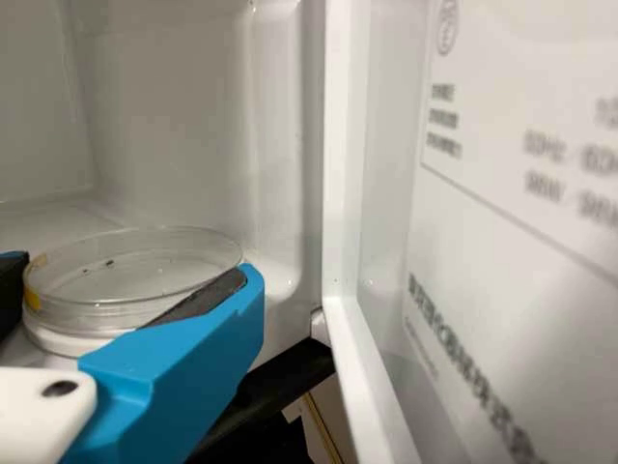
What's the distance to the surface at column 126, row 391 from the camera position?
It's roughly 7.7 cm from the lens.
